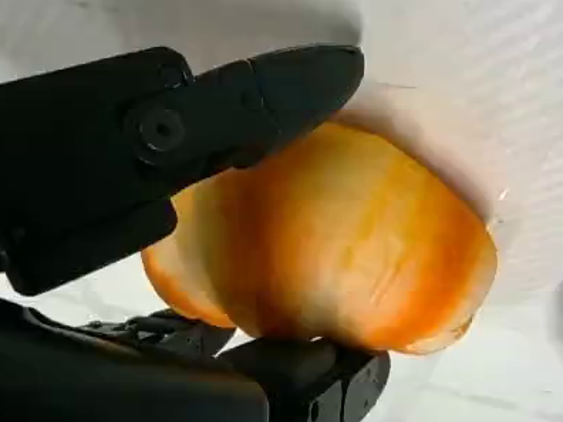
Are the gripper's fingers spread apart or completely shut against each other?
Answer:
They are spread apart, with an object between them.
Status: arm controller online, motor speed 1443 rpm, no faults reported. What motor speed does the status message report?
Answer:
The reported motor speed is 1443 rpm.
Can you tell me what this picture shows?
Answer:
A black robotic gripper has its fingers around a shiny, rounded orange and cream object that looks like bread, over a whitish surface.
Say the depth of the bread located at (323, 246). Roughly is fine.
Answer:
Its depth is about 5 inches.
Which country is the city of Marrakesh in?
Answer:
Morocco
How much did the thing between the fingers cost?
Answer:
Can't tell from the photo.
